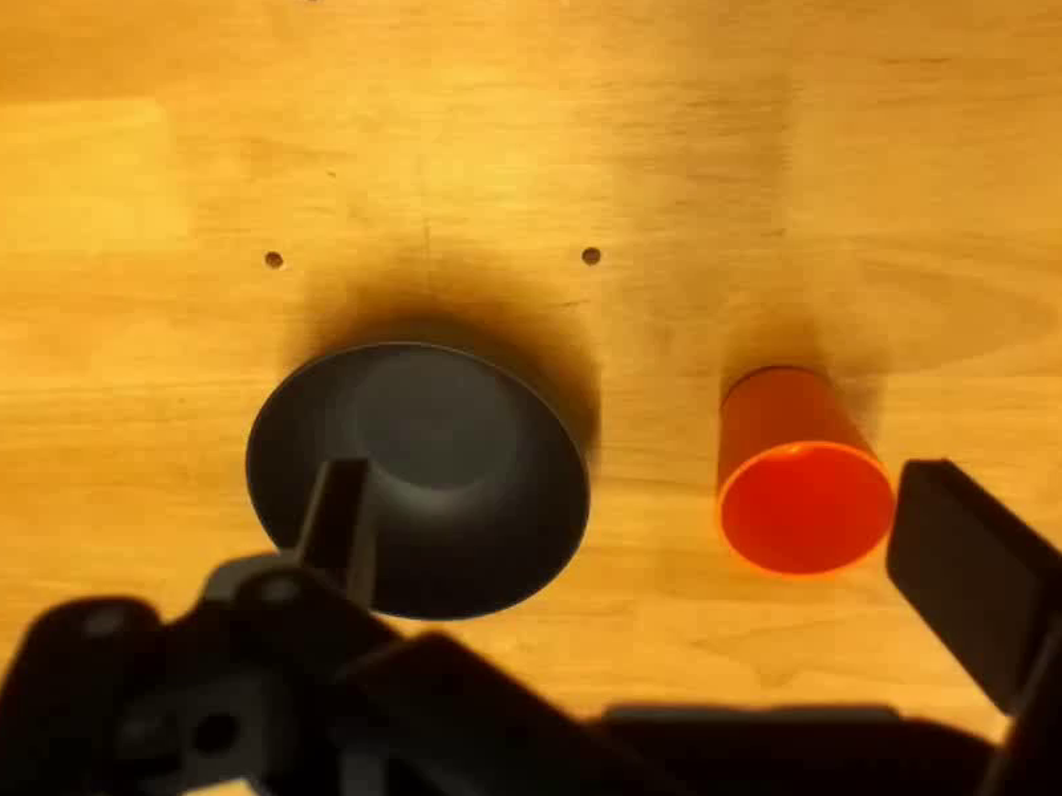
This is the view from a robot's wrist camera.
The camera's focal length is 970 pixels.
the cup @ (803, 482) aperture needed - 76 millimetres
the cup @ (803, 482) z-depth - 482 millimetres
